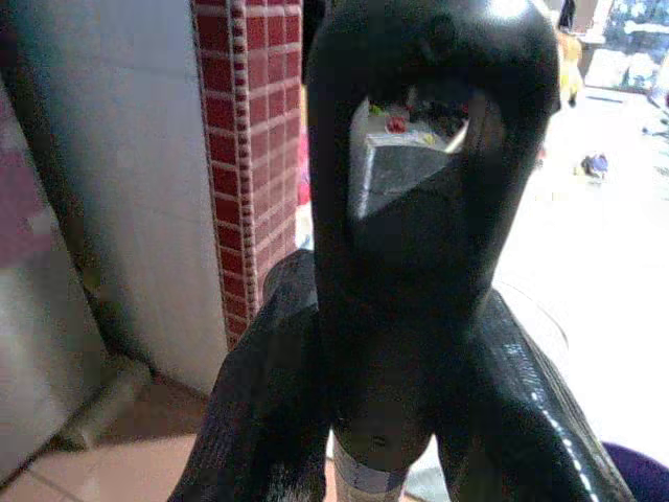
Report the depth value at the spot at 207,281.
75.0 centimeters

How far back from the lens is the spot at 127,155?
67.6 centimeters

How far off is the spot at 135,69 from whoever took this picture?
57.5 centimeters

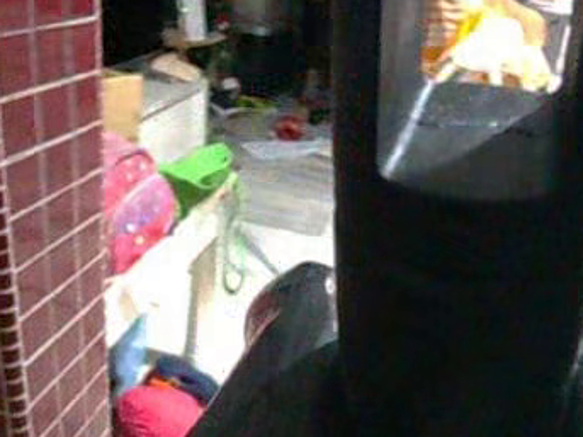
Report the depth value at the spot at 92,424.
80.7 centimeters

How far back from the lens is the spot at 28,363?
64.3 centimeters

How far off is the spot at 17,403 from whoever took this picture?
64.6 centimeters

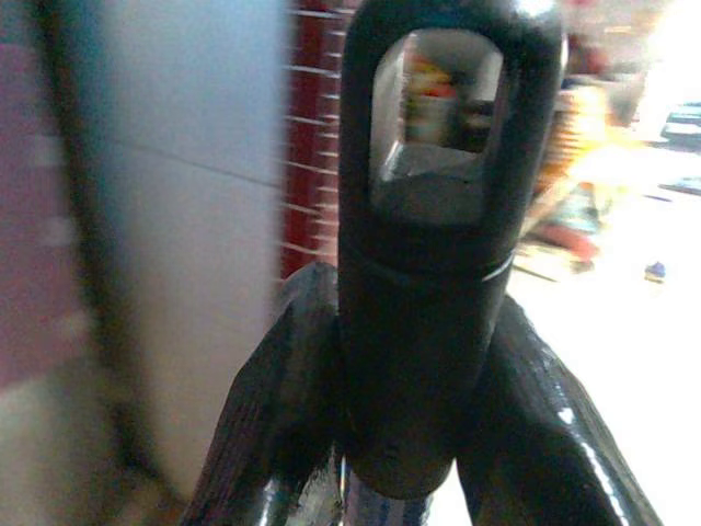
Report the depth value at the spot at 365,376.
6.6 centimeters

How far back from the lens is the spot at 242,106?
51.8 centimeters

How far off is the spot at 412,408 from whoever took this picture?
6.6 centimeters

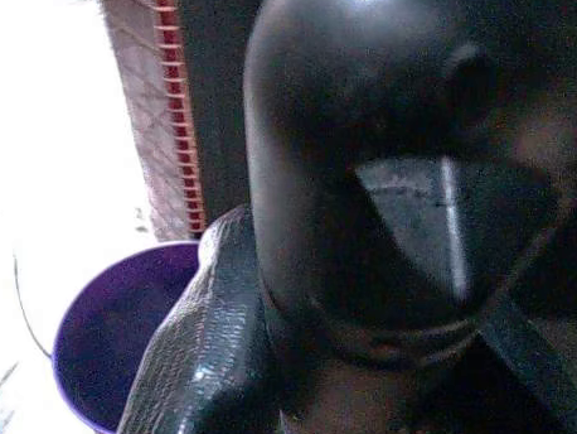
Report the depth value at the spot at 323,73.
5.1 centimeters

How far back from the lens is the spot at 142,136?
73.9 centimeters

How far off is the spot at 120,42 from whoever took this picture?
62.9 centimeters

